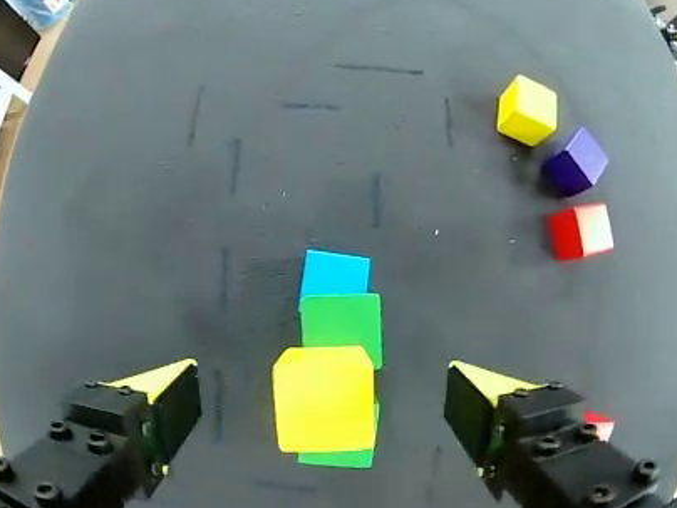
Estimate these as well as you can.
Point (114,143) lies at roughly 0.198 metres from the camera.
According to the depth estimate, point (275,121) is 0.203 metres from the camera.
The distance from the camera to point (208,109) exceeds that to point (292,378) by 0.101 metres.
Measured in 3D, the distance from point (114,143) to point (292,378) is 0.203 metres.
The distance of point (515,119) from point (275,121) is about 0.149 metres.
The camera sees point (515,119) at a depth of 0.187 metres.
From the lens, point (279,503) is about 0.177 metres away.
